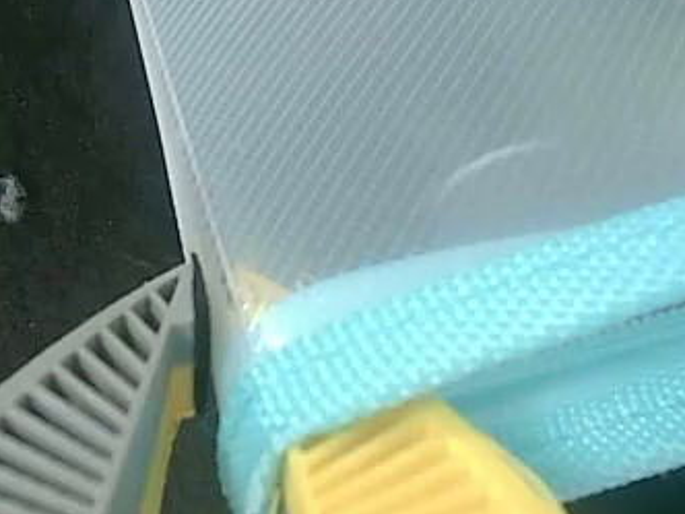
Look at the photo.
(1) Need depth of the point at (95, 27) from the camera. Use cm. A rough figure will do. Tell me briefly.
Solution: 26 centimetres, roughly.
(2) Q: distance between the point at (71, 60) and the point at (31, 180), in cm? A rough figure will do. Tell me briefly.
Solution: Just about 4 centimetres.
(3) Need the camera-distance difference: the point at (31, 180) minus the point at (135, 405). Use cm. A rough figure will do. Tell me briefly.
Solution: 16 centimetres behind.
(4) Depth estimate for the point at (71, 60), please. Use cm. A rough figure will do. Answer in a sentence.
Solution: The point at (71, 60) sits about 26 centimetres away.
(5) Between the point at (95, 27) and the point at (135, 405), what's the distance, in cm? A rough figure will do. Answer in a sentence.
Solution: It comes to 18 centimetres.
